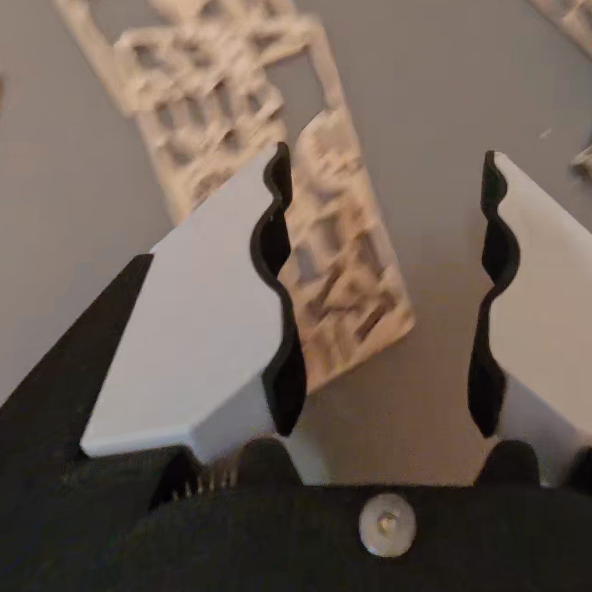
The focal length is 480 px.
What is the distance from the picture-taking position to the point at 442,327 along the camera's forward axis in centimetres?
26.3

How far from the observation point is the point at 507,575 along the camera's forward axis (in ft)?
0.16

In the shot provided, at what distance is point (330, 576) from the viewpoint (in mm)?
53

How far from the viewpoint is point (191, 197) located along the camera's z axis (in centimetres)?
20.9

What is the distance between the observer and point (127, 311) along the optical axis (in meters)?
0.09

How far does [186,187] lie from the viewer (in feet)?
0.69

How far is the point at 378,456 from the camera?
25.0cm

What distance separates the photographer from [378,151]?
244 mm
